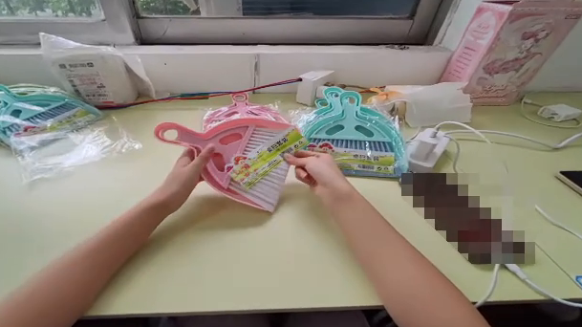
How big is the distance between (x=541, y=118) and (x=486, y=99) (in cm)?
11.8

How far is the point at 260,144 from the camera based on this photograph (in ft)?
1.421

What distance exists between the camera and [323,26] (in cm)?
70.2

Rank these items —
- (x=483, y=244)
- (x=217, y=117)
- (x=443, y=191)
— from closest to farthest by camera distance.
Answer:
1. (x=483, y=244)
2. (x=443, y=191)
3. (x=217, y=117)

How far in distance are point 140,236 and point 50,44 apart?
514 mm

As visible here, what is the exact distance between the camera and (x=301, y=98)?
0.681m

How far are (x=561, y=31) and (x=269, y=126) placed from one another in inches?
24.85

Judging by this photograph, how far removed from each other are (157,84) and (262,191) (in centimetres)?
47.0

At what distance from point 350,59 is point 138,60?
45.8 cm

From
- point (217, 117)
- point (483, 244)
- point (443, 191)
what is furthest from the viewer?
point (217, 117)

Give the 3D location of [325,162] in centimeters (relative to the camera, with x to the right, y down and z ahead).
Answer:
(4.3, -0.4, 41.1)

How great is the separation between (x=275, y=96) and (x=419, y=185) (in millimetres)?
427

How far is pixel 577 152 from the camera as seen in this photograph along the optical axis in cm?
60.1

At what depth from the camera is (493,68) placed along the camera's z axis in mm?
659

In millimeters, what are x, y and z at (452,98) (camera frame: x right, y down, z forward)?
(326, -179, 638)

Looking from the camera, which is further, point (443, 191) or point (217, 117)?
point (217, 117)

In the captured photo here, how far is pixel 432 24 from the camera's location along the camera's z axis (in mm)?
734

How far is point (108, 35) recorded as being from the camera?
622 mm

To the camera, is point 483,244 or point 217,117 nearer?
point 483,244

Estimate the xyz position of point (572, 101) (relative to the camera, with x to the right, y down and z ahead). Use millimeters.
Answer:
(674, -203, 782)

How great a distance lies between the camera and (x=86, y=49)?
0.495 metres

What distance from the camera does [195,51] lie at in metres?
0.637
